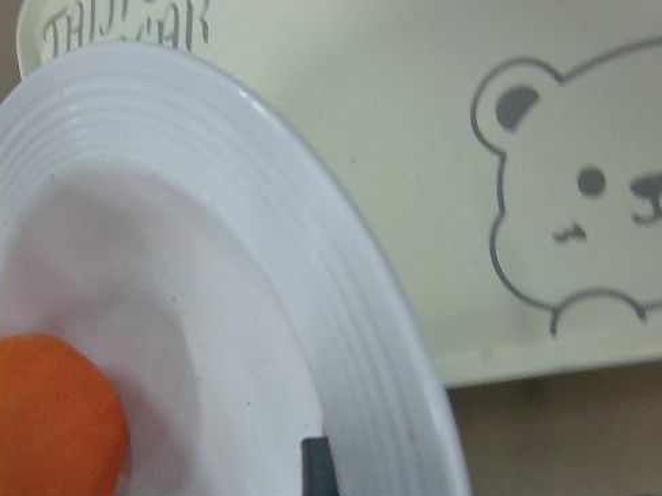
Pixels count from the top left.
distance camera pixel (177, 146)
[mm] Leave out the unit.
155

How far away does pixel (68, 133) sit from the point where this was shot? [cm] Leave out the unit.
18.0

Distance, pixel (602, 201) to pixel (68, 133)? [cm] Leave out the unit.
17.5

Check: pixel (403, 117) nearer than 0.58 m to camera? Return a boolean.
true

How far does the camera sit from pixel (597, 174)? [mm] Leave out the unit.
220

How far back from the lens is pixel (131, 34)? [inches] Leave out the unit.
13.5

